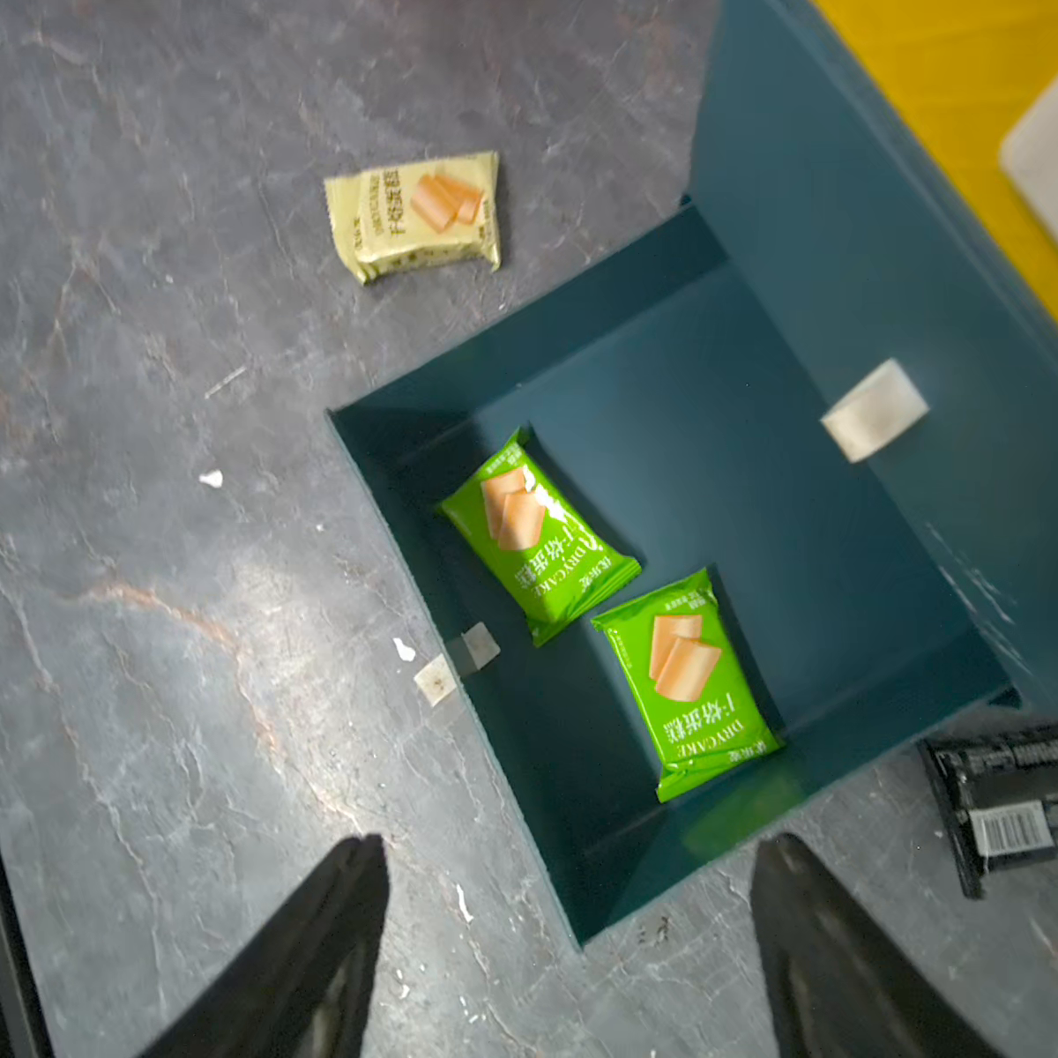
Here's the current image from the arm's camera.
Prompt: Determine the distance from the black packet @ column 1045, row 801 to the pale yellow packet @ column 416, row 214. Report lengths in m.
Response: My estimate is 0.341m.

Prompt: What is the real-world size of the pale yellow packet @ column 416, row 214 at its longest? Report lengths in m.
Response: About 0.078m.

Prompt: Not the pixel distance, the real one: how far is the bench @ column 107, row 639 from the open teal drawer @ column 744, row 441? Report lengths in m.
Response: My estimate is 0.294m.

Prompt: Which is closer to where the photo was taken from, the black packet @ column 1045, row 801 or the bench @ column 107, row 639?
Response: The black packet is the nearer one.

